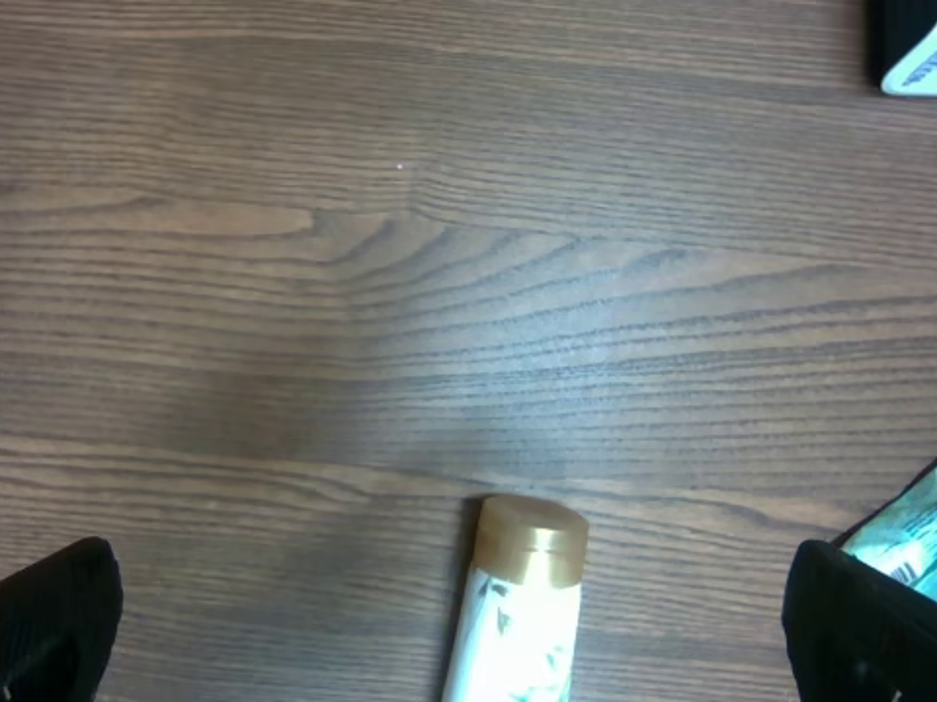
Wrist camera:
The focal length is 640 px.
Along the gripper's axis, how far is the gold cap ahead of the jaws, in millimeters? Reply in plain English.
130mm from the fingertips.
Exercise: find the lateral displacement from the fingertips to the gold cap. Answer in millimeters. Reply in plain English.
36mm to the right, approximately.
